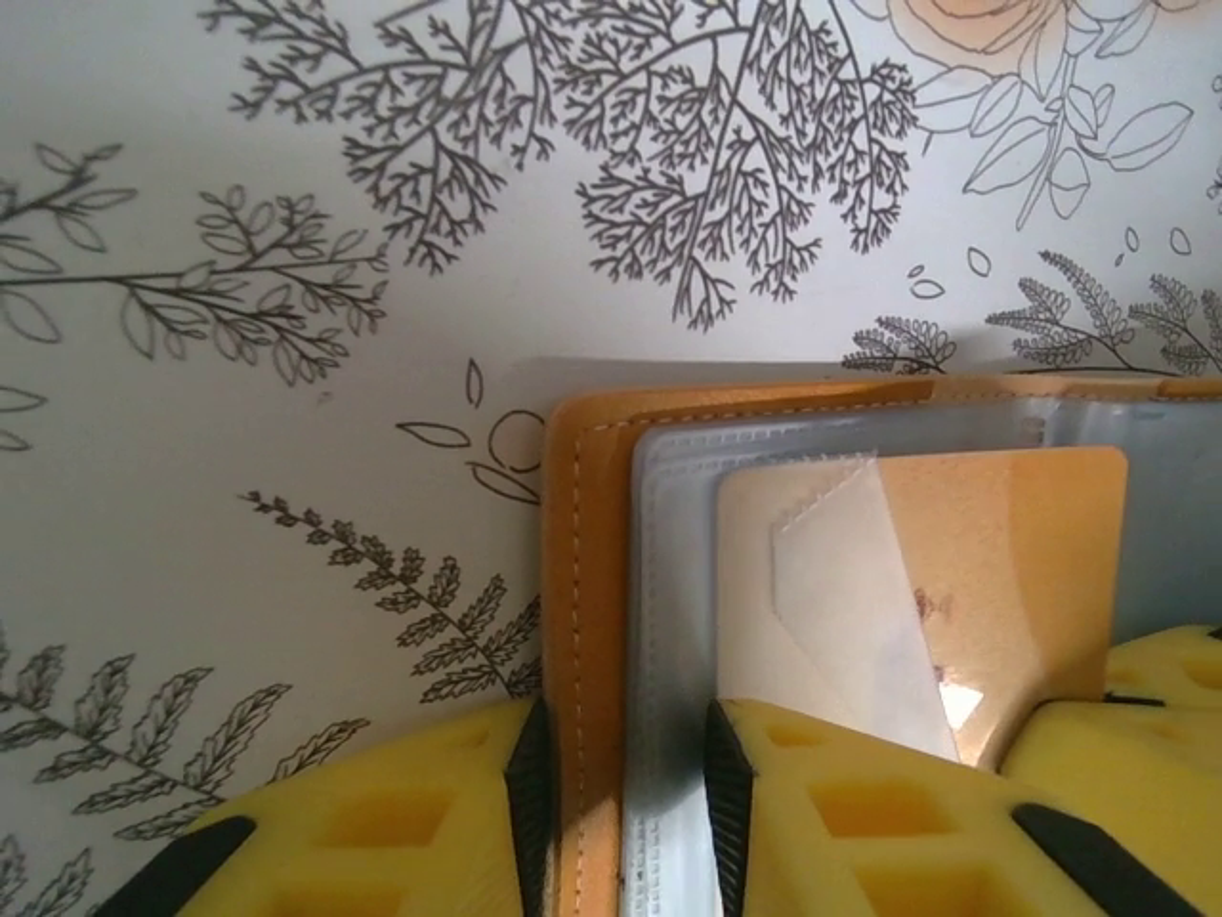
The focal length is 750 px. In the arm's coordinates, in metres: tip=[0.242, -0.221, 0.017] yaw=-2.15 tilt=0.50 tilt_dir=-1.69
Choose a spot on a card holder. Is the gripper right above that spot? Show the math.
Card holder: at (583, 574)
Where the gripper would land: (631, 732)
Offset right in the image ≈ -0.006 m
Offset up in the image ≈ 0.024 m
Image right, in the arm's axes = (cos(yaw), sin(yaw)) = (cos(-2.15), sin(-2.15)) = (-0.547, -0.837)
Image up, in the arm's axes = (-sin(yaw), cos(yaw)) = (0.837, -0.547)
Move = offset right × image right + offset up × image up = -0.006 × (-0.547, -0.837) + 0.024 × (0.837, -0.547) = (0.023, -0.008) m
Goal = tip + move = (0.242, -0.221) + (0.023, -0.008) = (0.265, -0.229) m
Distance to move = √(0.023² + (-0.008)²) = 0.024 m
Lined up (within 0.02 m)? 0.024 ≥ 0.02, so no
